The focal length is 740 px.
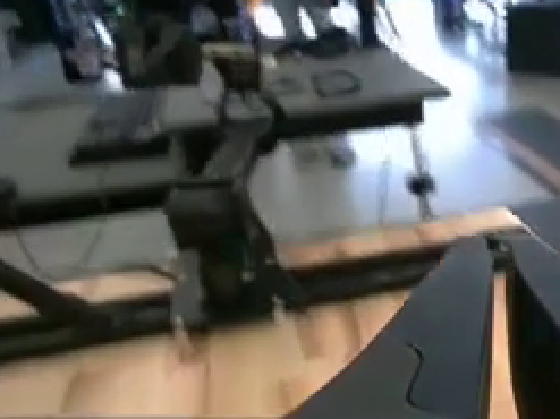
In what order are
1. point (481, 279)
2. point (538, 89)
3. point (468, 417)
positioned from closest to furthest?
1. point (468, 417)
2. point (481, 279)
3. point (538, 89)

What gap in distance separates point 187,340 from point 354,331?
7.00 inches

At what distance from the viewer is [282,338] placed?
812 millimetres

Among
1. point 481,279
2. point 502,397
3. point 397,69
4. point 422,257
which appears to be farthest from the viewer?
point 397,69

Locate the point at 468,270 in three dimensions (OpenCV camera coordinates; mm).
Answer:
(23, 8, 89)

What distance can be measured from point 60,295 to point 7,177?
0.455 meters

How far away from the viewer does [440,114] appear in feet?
15.485

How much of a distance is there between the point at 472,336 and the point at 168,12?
671mm

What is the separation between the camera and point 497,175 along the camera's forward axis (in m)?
3.565

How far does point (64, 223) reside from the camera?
1.191 m

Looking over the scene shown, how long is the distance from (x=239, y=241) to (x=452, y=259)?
2.457 feet

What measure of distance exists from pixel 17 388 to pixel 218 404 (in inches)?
8.34

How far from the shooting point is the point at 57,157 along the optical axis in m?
1.300

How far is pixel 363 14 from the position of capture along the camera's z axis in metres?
1.472

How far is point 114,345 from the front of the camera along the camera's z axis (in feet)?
2.797

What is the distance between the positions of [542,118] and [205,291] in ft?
12.922

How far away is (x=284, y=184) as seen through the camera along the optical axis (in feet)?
12.040

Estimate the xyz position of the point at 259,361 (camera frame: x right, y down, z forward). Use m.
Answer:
(-0.016, 0.152, 0.783)

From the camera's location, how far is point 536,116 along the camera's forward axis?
14.520ft

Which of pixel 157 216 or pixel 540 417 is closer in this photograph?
pixel 540 417

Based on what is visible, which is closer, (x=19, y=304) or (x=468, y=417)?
(x=468, y=417)

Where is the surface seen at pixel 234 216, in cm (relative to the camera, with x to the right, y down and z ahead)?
(-4.3, 0.6, 80.6)

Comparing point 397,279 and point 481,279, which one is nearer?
point 481,279
